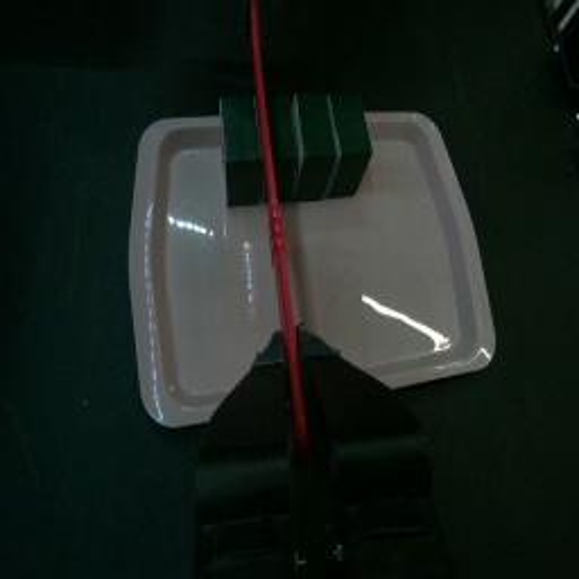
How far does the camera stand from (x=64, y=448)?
0.197m

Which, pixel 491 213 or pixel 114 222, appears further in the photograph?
pixel 491 213

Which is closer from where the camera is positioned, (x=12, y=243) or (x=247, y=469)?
(x=247, y=469)

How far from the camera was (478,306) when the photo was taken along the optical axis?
0.822 ft

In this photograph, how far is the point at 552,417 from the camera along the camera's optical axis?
0.809 ft

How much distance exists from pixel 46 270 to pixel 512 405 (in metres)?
0.315

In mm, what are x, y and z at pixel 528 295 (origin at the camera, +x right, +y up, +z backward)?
(182, -2, -268)

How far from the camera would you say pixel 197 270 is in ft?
0.764

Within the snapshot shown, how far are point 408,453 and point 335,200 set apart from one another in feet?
0.668

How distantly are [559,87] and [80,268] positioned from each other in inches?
16.66

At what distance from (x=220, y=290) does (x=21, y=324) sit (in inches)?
4.64

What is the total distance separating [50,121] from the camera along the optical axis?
9.60 inches

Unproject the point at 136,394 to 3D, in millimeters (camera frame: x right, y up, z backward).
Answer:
(-91, -46, -209)

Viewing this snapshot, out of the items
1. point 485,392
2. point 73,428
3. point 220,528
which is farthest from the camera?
point 485,392

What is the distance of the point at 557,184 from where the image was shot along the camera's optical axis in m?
0.301

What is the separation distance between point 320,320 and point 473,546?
0.466 ft

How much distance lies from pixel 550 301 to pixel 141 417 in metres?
0.299

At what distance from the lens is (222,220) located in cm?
24.5

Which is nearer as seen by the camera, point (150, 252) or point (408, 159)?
point (150, 252)

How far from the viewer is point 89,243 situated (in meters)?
0.227

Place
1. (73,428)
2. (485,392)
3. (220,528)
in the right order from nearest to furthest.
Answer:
(220,528) < (73,428) < (485,392)

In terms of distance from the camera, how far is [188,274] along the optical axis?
9.11 inches

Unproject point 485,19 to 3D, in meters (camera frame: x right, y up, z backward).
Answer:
(0.188, 0.198, -0.339)
